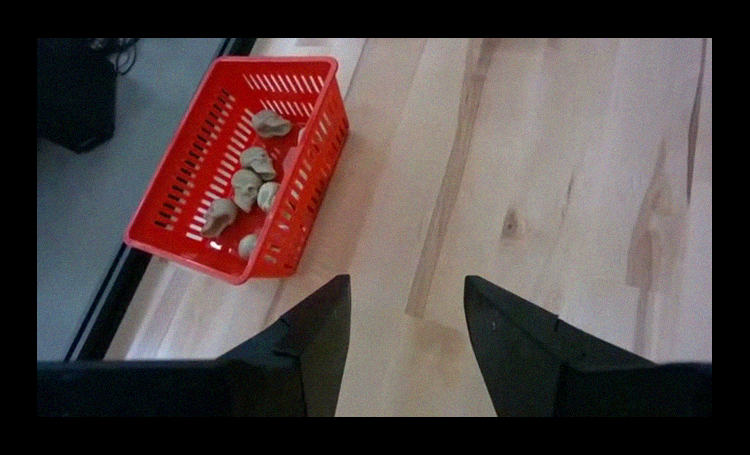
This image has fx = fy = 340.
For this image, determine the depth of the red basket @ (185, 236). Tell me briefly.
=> Its depth is about 25.5 centimetres.
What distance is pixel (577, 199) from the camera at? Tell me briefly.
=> 19.5 centimetres, roughly.
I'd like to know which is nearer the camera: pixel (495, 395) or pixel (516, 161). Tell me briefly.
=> Looks like pixel (495, 395).
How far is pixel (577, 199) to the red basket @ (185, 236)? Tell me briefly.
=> Around 26.7 centimetres, point to point.
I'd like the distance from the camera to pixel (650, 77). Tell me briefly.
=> Depth: 20.4 centimetres.
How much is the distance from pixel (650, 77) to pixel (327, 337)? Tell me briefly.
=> It comes to 24.7 centimetres.
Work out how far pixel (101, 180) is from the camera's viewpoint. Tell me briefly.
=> I'd estimate 179.8 centimetres.
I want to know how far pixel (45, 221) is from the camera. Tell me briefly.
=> Estimated at 184.2 centimetres.
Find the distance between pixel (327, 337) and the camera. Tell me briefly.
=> Around 7.4 centimetres.
